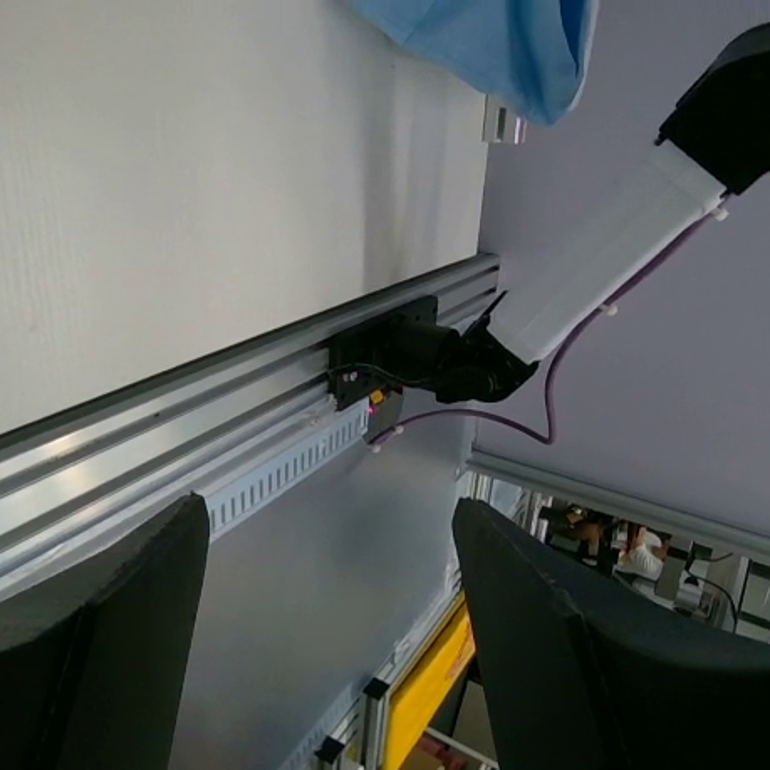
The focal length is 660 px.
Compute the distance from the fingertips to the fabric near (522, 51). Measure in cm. Approximately 40.1 cm.
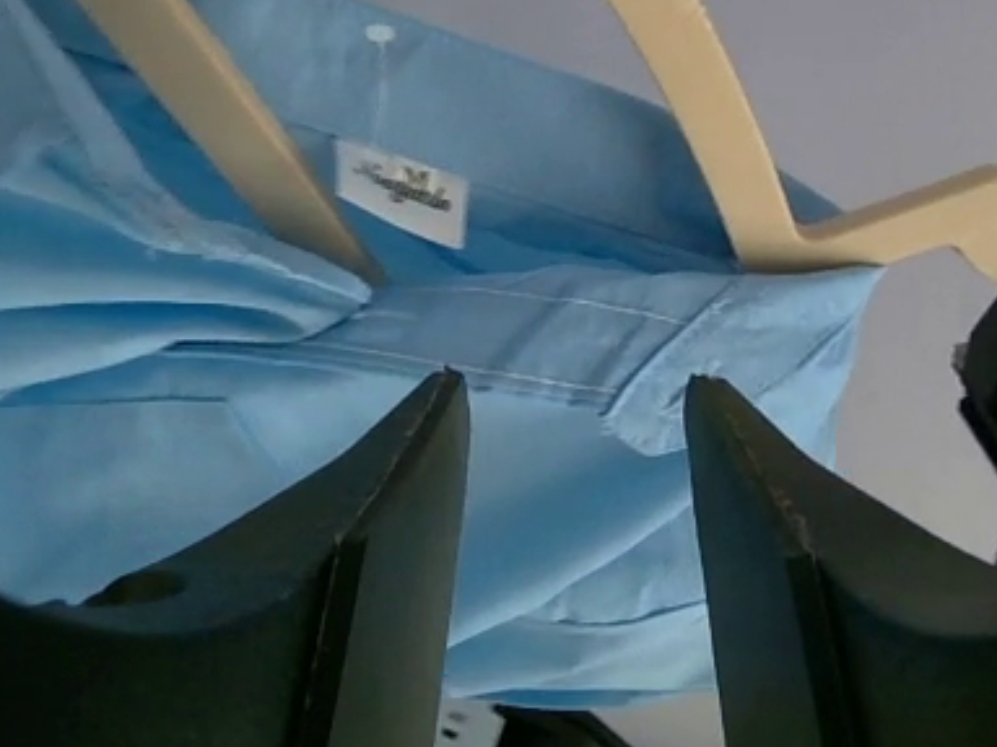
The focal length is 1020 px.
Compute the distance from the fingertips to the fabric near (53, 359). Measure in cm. Approximately 10.6 cm.
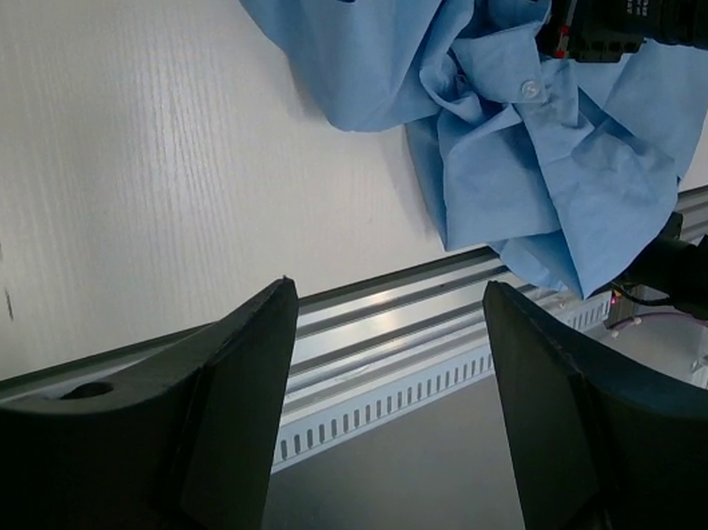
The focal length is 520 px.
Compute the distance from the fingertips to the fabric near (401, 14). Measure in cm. Approximately 20.5 cm.
